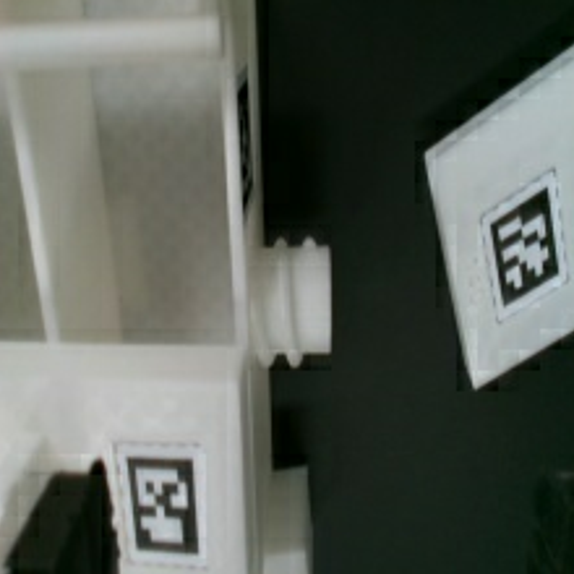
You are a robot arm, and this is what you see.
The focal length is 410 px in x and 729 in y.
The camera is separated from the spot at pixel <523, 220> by 143 millimetres.
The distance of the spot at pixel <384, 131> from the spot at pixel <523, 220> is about 51 millimetres.
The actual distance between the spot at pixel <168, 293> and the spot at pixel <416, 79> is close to 106 millimetres.
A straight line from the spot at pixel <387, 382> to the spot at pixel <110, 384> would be 109 millimetres long.
